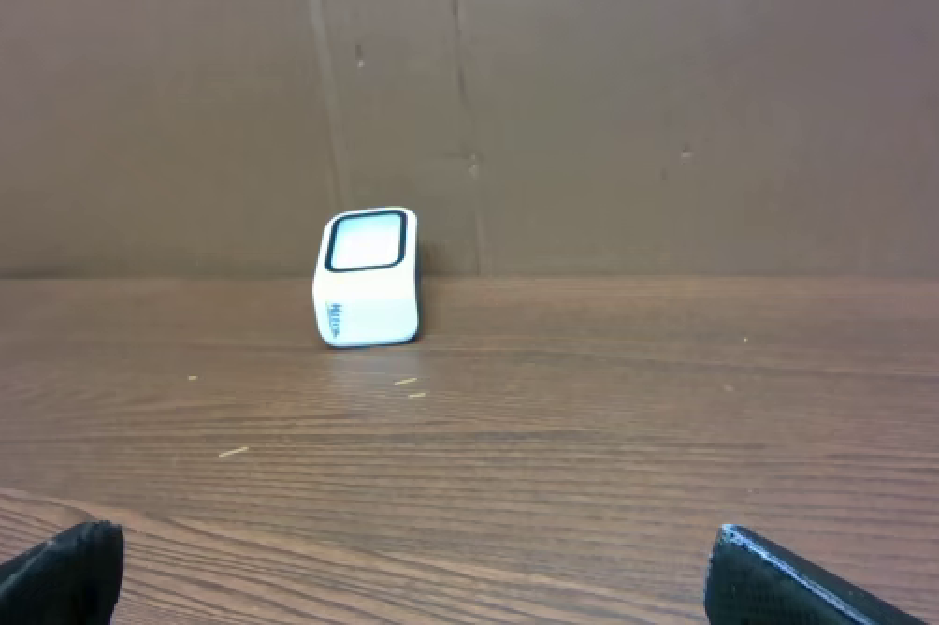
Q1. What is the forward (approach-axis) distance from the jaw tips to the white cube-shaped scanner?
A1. About 41.8 centimeters, forward only.

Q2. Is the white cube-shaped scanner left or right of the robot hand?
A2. left

